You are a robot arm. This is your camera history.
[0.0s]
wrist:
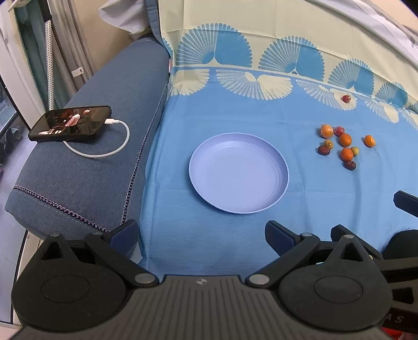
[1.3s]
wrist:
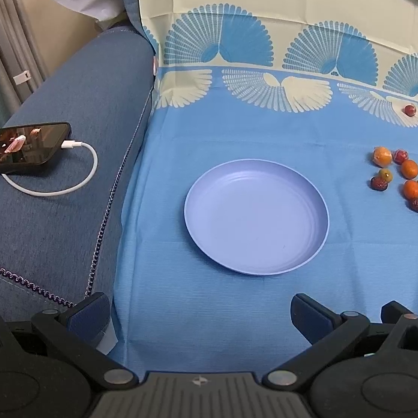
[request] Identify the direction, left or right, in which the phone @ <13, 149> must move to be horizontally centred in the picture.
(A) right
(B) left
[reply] (A) right
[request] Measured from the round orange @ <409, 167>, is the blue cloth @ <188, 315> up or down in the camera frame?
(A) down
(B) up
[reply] (A) down
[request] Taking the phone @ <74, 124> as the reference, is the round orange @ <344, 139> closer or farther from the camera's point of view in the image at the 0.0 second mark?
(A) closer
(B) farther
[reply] (B) farther
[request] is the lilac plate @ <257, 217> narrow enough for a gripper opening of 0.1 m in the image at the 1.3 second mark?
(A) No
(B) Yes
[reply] (A) No
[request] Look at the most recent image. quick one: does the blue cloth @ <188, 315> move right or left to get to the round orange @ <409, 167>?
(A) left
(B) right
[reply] (B) right
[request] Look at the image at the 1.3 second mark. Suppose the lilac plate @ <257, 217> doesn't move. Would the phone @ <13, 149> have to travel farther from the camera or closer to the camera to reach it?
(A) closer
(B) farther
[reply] (B) farther
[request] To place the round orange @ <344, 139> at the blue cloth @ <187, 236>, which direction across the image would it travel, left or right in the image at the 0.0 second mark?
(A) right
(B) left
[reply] (B) left
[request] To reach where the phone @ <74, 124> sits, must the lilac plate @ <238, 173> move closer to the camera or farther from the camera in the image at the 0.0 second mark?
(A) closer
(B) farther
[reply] (A) closer
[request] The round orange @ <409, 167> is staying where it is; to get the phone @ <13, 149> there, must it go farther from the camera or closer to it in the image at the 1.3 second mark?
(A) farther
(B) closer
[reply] (A) farther
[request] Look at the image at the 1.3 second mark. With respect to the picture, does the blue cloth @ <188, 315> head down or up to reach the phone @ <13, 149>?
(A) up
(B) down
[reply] (A) up
